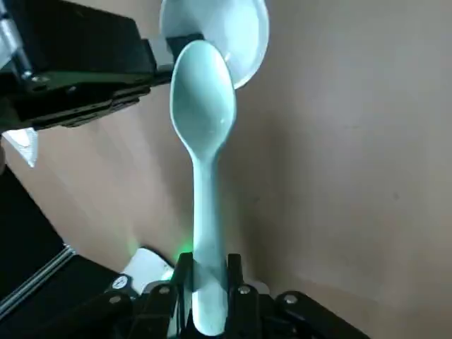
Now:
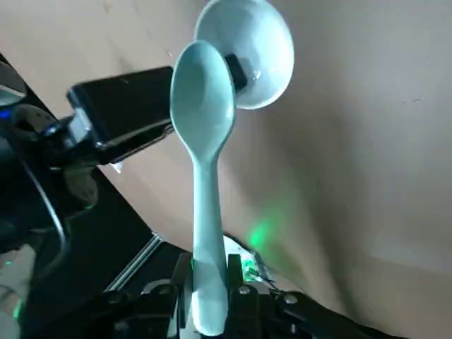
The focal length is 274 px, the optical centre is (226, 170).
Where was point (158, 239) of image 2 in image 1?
[70, 251]
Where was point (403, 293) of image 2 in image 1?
hidden
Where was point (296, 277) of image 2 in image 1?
hidden
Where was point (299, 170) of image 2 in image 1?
[238, 183]
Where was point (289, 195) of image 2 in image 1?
[224, 210]
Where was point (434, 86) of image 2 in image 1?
[372, 114]
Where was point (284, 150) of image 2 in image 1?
[226, 160]
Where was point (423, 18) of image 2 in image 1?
[369, 48]
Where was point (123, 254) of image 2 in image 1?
[22, 267]
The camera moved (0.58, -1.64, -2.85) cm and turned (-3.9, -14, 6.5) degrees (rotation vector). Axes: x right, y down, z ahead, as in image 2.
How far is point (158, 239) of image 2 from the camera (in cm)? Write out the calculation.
Same point in image 1: (70, 251)
Lens distortion: small
Corrected for the turn = (70, 251) rotated by (3.9, 14, -6.5) degrees = (159, 236)
Disparity in y = 236 - 239 = -3 px, too small to triangulate
Estimated depth: about 126.3 cm
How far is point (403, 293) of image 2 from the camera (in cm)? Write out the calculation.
Same point in image 1: hidden, so can't triangulate
Estimated depth: about 52.5 cm
